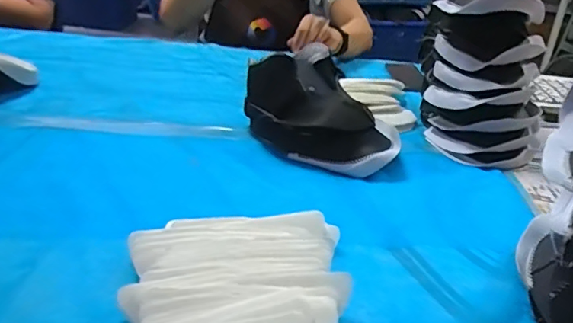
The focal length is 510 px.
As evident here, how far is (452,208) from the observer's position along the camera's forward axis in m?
0.690

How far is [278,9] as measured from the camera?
4.583 feet

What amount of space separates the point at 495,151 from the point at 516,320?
1.156 ft

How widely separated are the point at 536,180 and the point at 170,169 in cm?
55.9

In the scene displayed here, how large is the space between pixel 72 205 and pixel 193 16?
79.5 centimetres

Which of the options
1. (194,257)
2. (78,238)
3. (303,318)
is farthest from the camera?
(78,238)

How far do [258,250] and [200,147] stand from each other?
34.4 centimetres

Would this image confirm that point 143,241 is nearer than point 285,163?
Yes

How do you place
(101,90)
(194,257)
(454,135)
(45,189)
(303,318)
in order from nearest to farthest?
(303,318) < (194,257) < (45,189) < (454,135) < (101,90)

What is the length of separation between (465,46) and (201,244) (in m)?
0.566

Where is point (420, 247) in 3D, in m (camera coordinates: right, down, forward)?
(0.168, 0.107, 0.614)

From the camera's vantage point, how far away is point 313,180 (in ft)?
2.417

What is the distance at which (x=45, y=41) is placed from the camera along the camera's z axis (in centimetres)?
131.6

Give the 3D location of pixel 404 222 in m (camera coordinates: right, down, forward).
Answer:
(0.157, 0.080, 0.657)

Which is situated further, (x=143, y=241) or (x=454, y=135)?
(x=454, y=135)

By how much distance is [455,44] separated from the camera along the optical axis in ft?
2.799

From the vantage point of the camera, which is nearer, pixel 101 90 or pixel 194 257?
pixel 194 257

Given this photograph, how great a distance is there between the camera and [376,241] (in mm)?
614

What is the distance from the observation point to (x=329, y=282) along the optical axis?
49.7 cm

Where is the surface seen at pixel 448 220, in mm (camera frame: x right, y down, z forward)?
(219, 79, 663)

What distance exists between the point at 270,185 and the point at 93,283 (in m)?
0.268

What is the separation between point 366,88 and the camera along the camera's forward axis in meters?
0.988

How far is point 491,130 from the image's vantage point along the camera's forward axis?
80.3 cm
